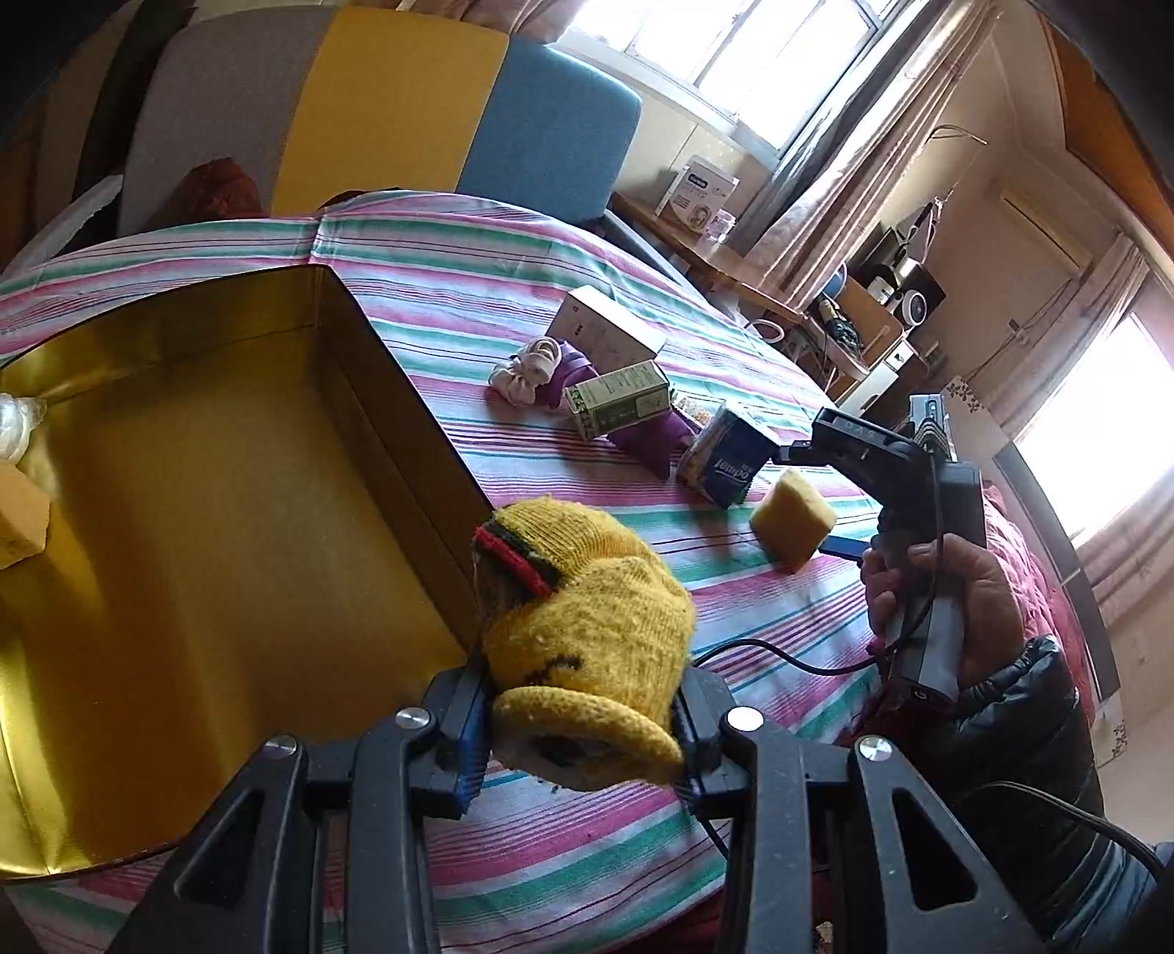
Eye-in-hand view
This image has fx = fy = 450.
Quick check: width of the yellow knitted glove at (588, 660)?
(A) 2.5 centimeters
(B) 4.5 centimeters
B
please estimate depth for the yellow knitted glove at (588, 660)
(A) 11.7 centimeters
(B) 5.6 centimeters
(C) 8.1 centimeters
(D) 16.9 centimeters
C
